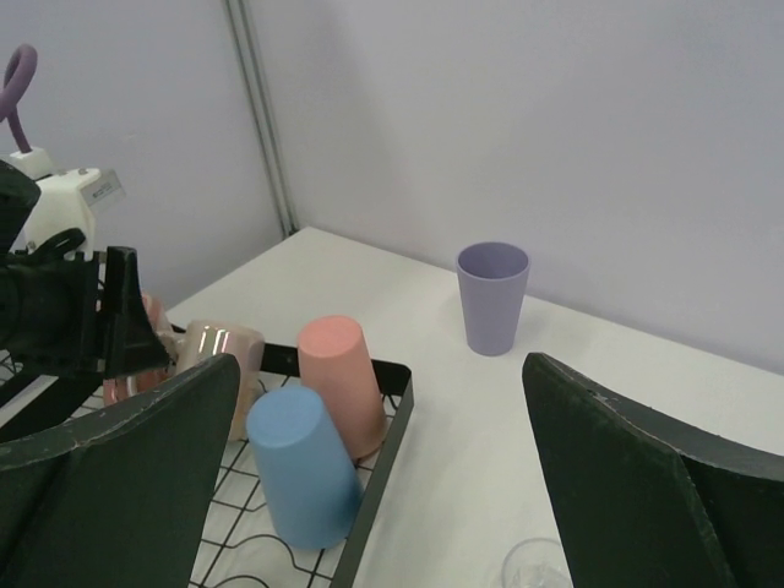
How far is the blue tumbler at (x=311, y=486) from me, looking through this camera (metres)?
0.376 m
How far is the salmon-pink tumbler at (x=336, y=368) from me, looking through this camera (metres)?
0.430 m
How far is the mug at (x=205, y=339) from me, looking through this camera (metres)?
0.505 m
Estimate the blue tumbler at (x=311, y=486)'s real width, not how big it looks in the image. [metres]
0.073 m
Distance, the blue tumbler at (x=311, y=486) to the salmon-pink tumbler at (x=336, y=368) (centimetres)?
10.2 cm
